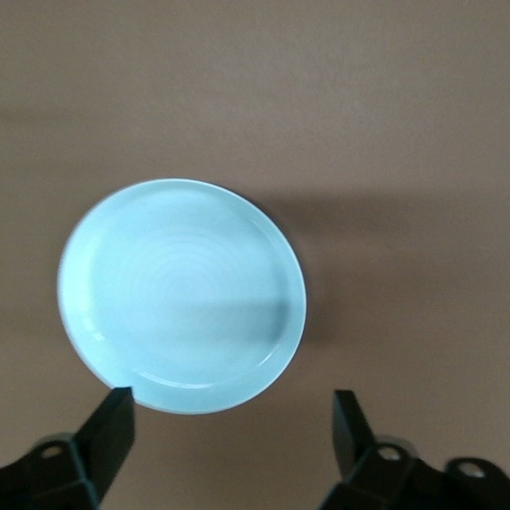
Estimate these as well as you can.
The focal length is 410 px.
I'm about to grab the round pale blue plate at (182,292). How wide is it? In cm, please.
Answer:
~19.1 centimetres
